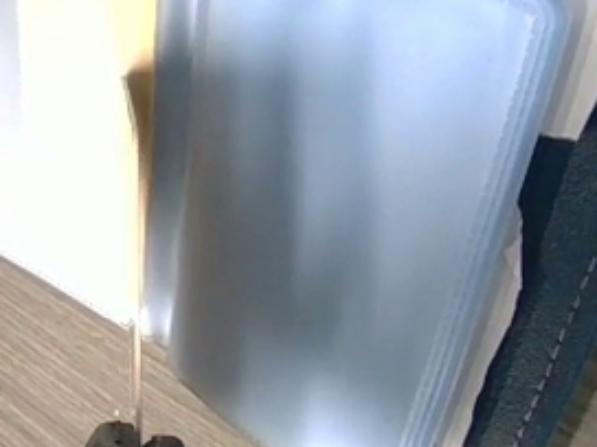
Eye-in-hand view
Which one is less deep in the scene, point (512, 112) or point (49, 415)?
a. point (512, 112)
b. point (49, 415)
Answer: a.
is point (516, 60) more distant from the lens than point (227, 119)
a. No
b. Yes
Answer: a.
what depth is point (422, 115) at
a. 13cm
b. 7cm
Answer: a.
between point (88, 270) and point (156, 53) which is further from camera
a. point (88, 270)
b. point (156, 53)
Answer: a.
